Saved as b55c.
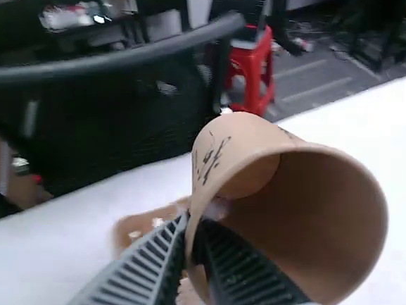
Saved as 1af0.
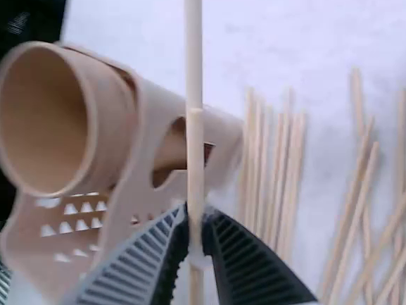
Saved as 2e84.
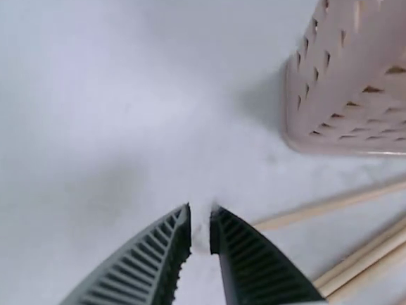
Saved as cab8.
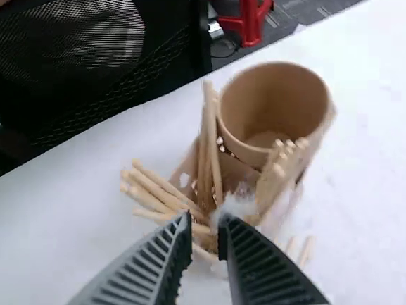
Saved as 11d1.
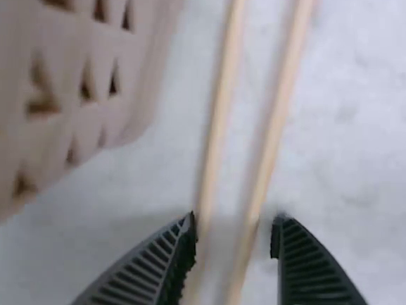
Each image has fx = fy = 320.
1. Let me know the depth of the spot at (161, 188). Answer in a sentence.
By my estimate, the spot at (161, 188) is 119 millimeters from the camera.
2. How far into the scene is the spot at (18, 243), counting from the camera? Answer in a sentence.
The spot at (18, 243) appears at a camera distance of 130 millimeters.
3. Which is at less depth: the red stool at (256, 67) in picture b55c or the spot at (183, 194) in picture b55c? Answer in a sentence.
From the camera's viewpoint, the closer of the red stool at (256, 67) in picture b55c and the spot at (183, 194) in picture b55c is the spot at (183, 194) in picture b55c.
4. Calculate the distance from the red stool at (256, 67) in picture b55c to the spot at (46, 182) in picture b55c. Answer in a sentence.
Going straight from the red stool at (256, 67) in picture b55c to the spot at (46, 182) in picture b55c covers 1102 millimeters.
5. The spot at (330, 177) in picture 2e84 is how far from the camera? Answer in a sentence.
Measured from the camera, the spot at (330, 177) in picture 2e84 is 197 millimeters away.
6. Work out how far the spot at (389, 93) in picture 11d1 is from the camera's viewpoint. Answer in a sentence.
Seen from the camera, the spot at (389, 93) in picture 11d1 lies at a depth of 103 millimeters.
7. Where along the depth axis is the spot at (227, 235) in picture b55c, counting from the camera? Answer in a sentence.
Along the camera's viewing axis, the spot at (227, 235) in picture b55c is 116 millimeters out.
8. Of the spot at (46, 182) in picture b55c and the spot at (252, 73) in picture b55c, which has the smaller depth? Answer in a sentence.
Depth-wise, of the spot at (46, 182) in picture b55c and the spot at (252, 73) in picture b55c, the nearer is the spot at (46, 182) in picture b55c.
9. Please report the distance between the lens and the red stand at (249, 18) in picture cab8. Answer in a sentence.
Seen from the camera, the red stand at (249, 18) in picture cab8 lies at a depth of 1366 millimeters.
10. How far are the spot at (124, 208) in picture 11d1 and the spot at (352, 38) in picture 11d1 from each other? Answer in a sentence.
Measured point to point, the spot at (124, 208) in picture 11d1 and the spot at (352, 38) in picture 11d1 are 98 millimeters apart.
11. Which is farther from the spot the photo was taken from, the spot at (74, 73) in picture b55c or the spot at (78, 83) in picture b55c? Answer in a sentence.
Between the spot at (74, 73) in picture b55c and the spot at (78, 83) in picture b55c, the object deeper in the scene is the spot at (78, 83) in picture b55c.
